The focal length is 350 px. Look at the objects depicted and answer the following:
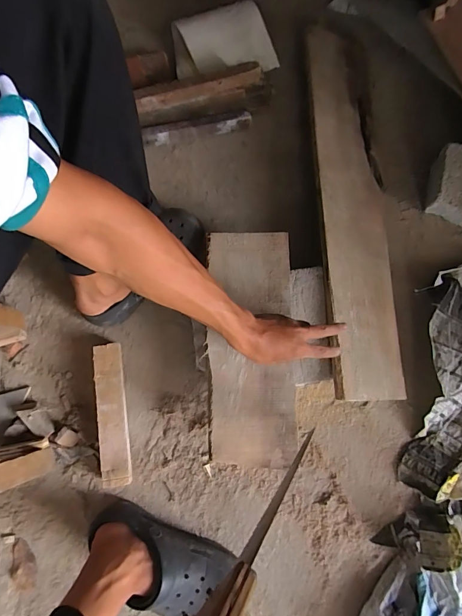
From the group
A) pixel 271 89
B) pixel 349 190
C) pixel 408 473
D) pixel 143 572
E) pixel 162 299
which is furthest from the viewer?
pixel 271 89

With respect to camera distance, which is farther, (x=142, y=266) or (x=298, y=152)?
(x=298, y=152)

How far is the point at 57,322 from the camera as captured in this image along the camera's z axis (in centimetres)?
68.5

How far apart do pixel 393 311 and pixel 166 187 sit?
0.523 meters

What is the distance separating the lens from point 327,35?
29.65 inches

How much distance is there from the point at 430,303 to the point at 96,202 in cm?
59.7

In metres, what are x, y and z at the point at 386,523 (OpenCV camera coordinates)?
(0.269, 0.373, 0.595)

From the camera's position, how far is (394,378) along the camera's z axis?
0.611 metres

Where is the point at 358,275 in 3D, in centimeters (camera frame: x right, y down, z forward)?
(23.4, -5.9, 64.2)

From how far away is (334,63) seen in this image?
2.377 feet

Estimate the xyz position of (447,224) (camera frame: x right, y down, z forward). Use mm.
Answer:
(443, -170, 716)

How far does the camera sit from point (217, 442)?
1.827 feet

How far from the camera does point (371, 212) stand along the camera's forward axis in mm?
690

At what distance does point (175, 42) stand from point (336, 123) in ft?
1.307

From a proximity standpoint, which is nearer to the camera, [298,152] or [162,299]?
[162,299]

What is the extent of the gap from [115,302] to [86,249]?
1.033 feet

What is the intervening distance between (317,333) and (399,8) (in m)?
0.785

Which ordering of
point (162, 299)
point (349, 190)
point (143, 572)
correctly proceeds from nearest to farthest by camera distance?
point (162, 299) → point (143, 572) → point (349, 190)

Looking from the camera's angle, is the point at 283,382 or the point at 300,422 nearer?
the point at 283,382

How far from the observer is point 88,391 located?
2.121ft

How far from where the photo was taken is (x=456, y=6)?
0.738m

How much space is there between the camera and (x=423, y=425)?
61.7 centimetres

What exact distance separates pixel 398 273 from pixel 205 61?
61.1 cm
